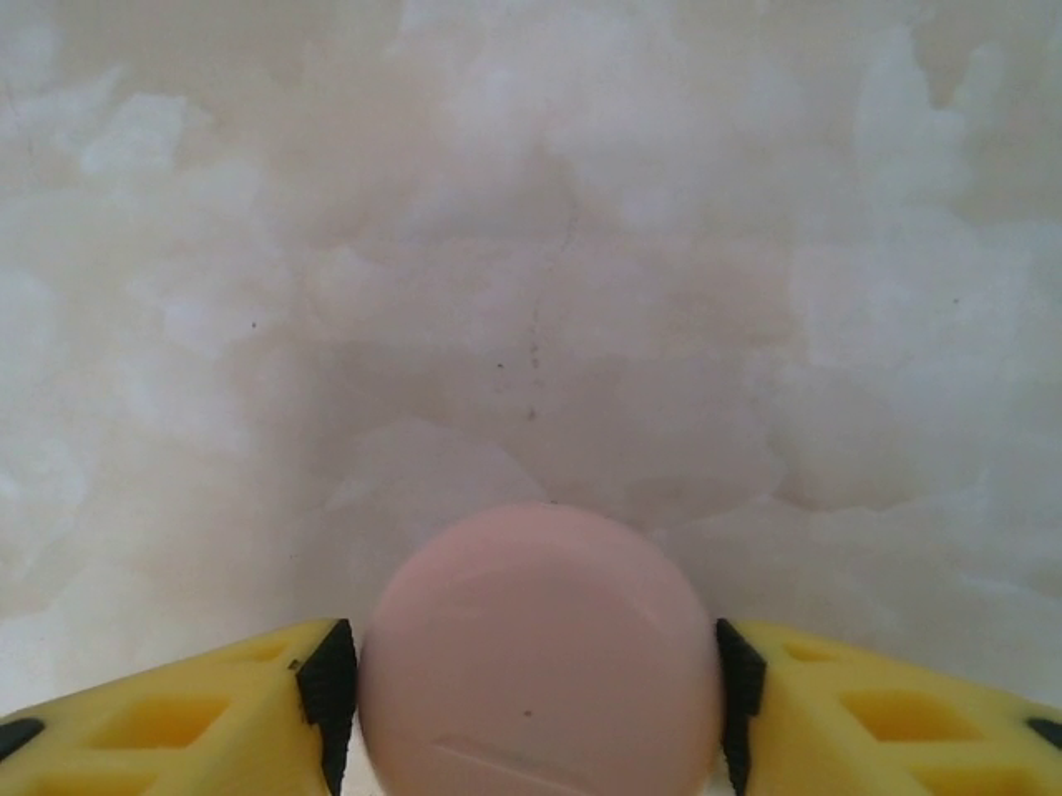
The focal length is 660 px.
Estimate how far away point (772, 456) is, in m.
0.098
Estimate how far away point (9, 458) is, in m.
0.113
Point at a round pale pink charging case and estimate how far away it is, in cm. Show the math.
Location: (540, 662)
Endpoints: (364, 650), (716, 650)
Size in the image = 716 - 364 = 352 px
Real size ≈ 4.8 cm
Depth = focal length × real size / size in the image = 660 × 4.8 / 352 = 9.0 cm
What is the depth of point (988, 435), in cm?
9.5
